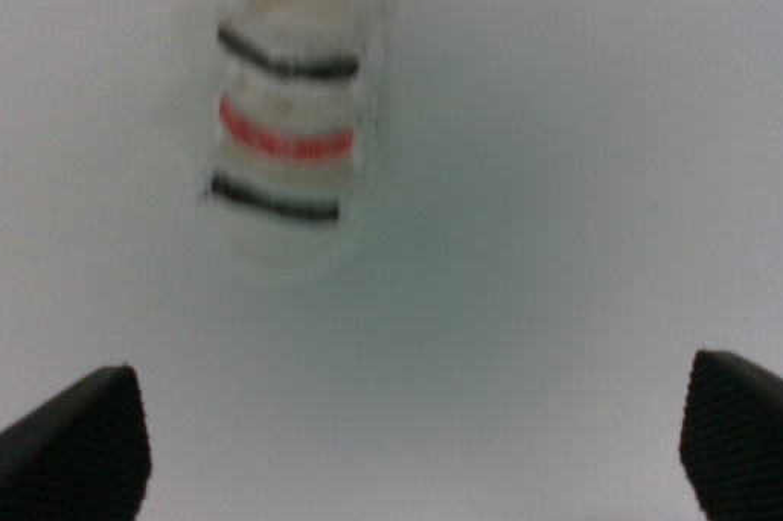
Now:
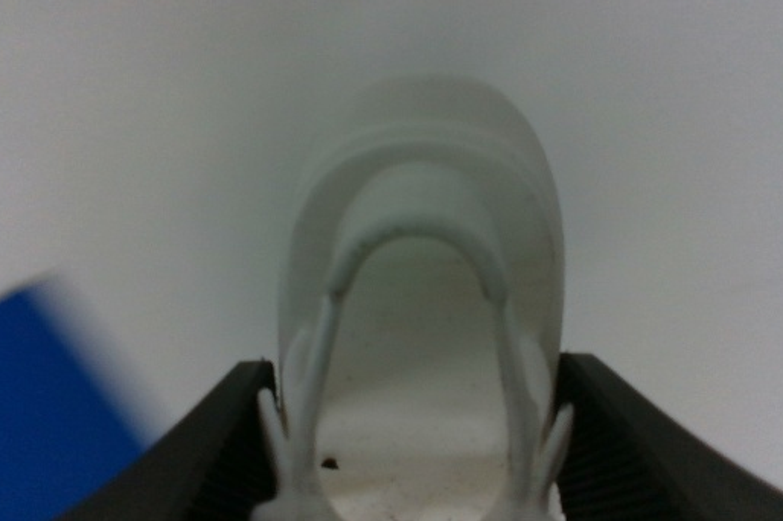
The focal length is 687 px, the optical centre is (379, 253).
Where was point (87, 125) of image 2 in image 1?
out of view
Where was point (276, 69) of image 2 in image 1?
out of view
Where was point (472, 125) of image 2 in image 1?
out of view
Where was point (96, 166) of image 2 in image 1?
out of view
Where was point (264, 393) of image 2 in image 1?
on the gripper
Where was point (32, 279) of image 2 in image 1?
out of view
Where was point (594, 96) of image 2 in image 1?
out of view
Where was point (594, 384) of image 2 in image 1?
on the gripper
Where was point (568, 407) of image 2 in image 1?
on the gripper
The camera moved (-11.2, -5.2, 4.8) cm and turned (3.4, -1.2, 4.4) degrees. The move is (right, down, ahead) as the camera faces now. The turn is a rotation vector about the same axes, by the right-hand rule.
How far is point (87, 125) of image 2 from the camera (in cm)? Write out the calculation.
In image 1: out of view, so can't triangulate
Depth ≈ 19.0 cm
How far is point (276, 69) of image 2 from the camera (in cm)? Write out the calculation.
In image 1: out of view, so can't triangulate
Depth ≈ 18.5 cm
